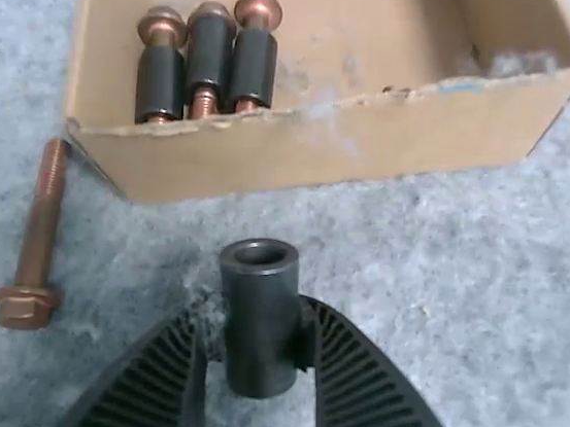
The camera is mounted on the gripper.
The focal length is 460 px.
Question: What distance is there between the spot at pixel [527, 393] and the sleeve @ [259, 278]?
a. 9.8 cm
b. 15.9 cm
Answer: a

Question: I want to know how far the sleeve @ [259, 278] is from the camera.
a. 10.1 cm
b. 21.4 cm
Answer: a

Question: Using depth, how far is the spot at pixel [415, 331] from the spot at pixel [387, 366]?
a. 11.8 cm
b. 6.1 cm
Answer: b

